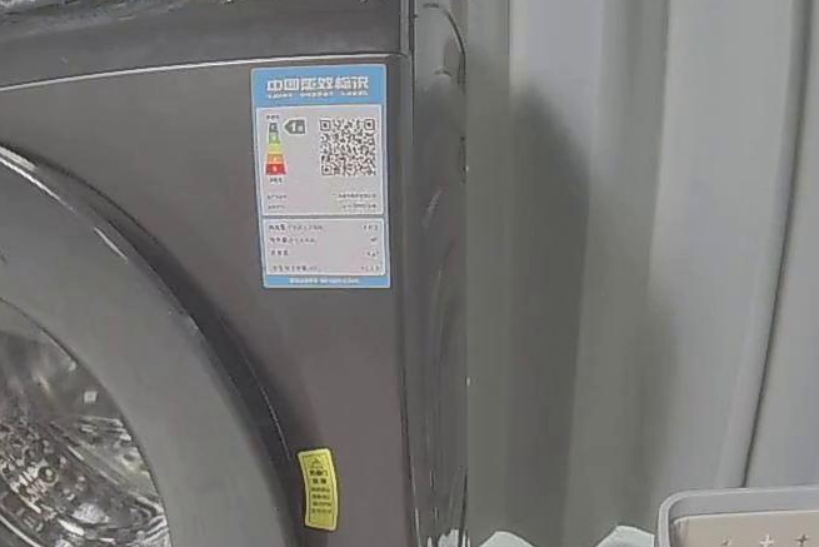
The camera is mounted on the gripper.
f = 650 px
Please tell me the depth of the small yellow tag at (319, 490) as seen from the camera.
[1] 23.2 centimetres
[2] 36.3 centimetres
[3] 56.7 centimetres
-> [2] 36.3 centimetres
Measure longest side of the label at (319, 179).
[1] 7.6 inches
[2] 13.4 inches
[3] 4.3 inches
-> [3] 4.3 inches
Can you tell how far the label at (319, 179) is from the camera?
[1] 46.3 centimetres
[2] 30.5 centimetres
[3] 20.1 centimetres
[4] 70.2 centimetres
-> [2] 30.5 centimetres
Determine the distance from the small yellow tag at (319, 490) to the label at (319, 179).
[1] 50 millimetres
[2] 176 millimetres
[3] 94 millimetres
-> [2] 176 millimetres
